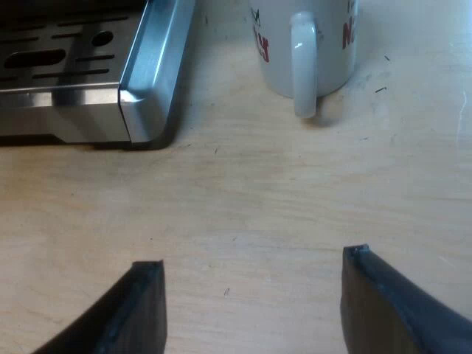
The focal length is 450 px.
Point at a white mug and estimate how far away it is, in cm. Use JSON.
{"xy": [306, 48], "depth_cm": 29.1}
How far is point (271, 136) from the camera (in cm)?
35.3
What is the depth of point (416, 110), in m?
0.342
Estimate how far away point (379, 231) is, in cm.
29.3
